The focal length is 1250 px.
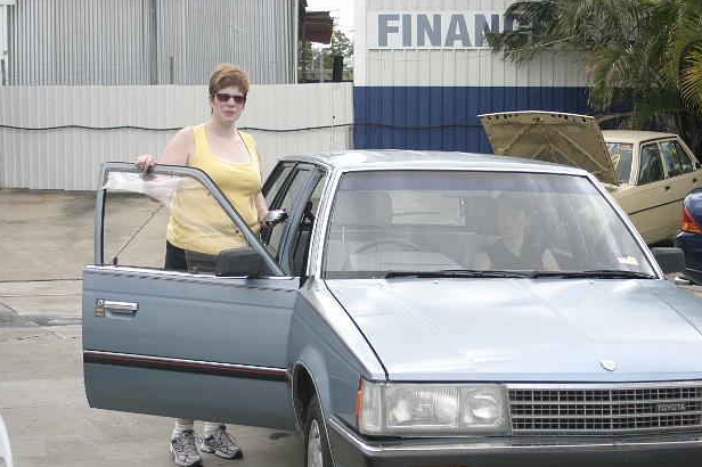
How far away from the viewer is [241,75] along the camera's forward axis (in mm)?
6202

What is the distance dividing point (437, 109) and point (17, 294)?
8.20m

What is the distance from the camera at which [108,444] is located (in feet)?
20.9

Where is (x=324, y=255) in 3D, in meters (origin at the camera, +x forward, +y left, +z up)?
(5.16, 0.11, -0.09)

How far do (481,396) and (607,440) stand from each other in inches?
17.2

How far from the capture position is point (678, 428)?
162 inches

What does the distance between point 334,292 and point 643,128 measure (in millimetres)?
13255

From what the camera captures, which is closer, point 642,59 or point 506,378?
point 506,378

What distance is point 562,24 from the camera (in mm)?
17002

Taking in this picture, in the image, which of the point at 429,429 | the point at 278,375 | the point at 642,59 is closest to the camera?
the point at 429,429

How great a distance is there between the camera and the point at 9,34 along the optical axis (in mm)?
18920

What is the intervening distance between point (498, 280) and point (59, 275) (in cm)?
932

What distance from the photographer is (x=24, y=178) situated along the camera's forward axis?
19067 millimetres

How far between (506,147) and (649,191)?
6.16 feet

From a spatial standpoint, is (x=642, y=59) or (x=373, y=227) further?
(x=642, y=59)

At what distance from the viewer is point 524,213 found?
213 inches

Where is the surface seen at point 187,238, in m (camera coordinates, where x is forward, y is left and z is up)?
(5.87, 0.77, -0.02)

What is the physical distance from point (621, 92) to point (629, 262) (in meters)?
12.3

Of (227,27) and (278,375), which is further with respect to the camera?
(227,27)

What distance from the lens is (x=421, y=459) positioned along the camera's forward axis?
3903mm

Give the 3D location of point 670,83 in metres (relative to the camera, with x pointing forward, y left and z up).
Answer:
(15.50, -3.97, 1.86)

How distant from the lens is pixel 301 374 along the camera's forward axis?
15.9ft

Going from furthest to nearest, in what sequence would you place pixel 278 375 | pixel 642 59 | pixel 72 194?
pixel 72 194 > pixel 642 59 > pixel 278 375
